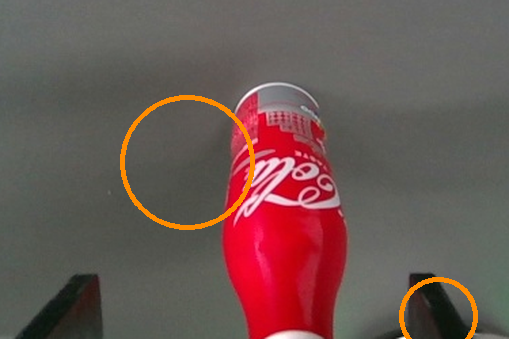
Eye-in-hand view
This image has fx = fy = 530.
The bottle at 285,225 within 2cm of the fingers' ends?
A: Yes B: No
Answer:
B: No
